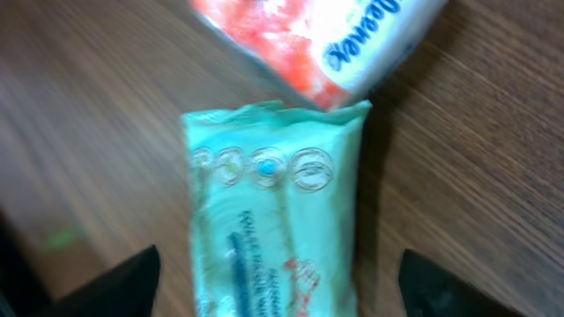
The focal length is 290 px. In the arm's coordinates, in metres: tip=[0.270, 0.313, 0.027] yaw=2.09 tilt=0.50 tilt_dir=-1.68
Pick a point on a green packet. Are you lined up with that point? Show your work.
Green packet: pixel (273, 155)
Where the gripper would land: (291, 248)
Offset right in the picture ≈ -0.007 m
Offset up in the picture ≈ 0.034 m
Picture right, in the arm's axes = (cos(yaw), sin(yaw)) = (cos(2.09), sin(2.09)) = (-0.496, 0.868)
Picture up, in the arm's axes = (-sin(yaw), cos(yaw)) = (-0.868, -0.496)
Move = offset right × picture right + offset up × picture up = -0.007 × (-0.496, 0.868) + 0.034 × (-0.868, -0.496) = (-0.026, -0.023) m
New position = tip + move = (0.270, 0.313) + (-0.026, -0.023) = (0.244, 0.290) m
Length of the move = √((-0.026)² + (-0.023)²) = 0.035 m
Lined up (within 0.02 m)? 0.035 ≥ 0.02, so no
